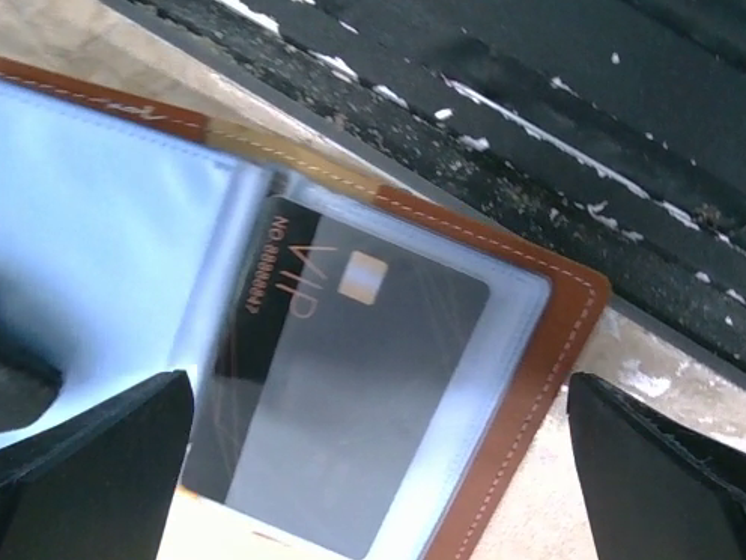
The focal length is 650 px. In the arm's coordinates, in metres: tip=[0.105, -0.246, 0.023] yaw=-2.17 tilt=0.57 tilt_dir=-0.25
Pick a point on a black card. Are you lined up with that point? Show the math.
Black card: at (355, 313)
Where the gripper would land: (376, 391)
Gap right in the image: about -0.005 m
Gap up in the image: about 0.020 m
Image right, in the arm's axes = (cos(yaw), sin(yaw)) = (cos(-2.17), sin(-2.17)) = (-0.564, -0.826)
Image up, in the arm's axes = (-sin(yaw), cos(yaw)) = (0.826, -0.564)
Move = gap right * image right + gap up * image up = -0.005 * (-0.564, -0.826) + 0.020 * (0.826, -0.564) = (0.019, -0.007) m
Target = tip + move = (0.105, -0.246) + (0.019, -0.007) = (0.124, -0.253) m
Length of the move = sqrt(0.019^2 + (-0.007)^2) = 0.02025 m
Lined up (within 0.02 m)? 0.02025 >= 0.02, so no
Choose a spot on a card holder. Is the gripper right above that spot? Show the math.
Card holder: at (435, 279)
Where the gripper would land: (376, 391)
Gap right in the image: about 0.012 m
Gap up in the image: about 0.028 m
Image right, in the arm's axes = (cos(yaw), sin(yaw)) = (cos(-2.17), sin(-2.17)) = (-0.564, -0.826)
Image up, in the arm's axes = (-sin(yaw), cos(yaw)) = (0.826, -0.564)
Move = gap right * image right + gap up * image up = 0.012 * (-0.564, -0.826) + 0.028 * (0.826, -0.564) = (0.016, -0.026) m
Target = tip + move = (0.105, -0.246) + (0.016, -0.026) = (0.121, -0.272) m
Length of the move = sqrt(0.016^2 + (-0.026)^2) = 0.031 m
Lined up (within 0.02 m)? 0.031 >= 0.02, so no
